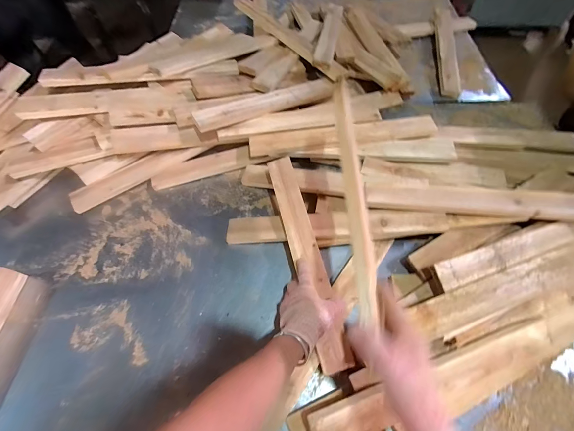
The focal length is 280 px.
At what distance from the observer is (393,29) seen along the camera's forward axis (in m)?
1.073

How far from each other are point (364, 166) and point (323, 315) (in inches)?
16.08

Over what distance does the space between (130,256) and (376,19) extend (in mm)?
1241

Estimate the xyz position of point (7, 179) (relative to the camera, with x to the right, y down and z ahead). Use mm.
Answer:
(-696, -90, 688)

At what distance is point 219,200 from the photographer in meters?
0.738

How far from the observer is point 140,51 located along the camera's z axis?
86.5cm

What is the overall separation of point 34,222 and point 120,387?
515mm

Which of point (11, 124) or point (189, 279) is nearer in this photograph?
point (189, 279)

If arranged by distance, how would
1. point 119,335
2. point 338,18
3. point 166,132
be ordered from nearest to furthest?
1. point 119,335
2. point 166,132
3. point 338,18

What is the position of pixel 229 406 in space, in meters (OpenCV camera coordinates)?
(-0.066, 0.218, 0.316)

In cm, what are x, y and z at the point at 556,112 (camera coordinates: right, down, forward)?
(129.8, -49.6, 133.0)

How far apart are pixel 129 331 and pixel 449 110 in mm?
1126

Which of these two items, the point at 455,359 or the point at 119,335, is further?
the point at 119,335

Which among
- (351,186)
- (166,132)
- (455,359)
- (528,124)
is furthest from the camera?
(528,124)

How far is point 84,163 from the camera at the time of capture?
74.0 cm

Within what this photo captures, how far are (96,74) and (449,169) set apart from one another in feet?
3.138

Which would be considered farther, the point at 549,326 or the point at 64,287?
the point at 64,287

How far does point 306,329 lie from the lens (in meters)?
0.449

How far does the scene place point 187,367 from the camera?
1.766 ft

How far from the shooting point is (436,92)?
990mm

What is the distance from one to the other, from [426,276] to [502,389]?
0.235 meters

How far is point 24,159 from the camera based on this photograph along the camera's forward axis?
70.4 centimetres

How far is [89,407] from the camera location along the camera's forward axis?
507 mm
